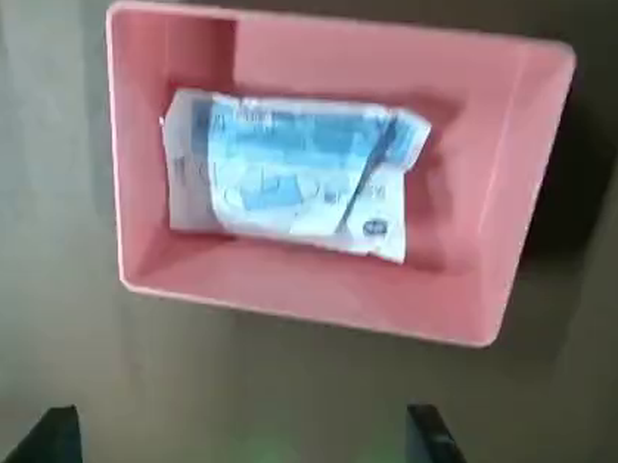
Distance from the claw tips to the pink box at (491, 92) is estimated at 40 centimeters.
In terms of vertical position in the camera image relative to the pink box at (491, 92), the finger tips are further down.
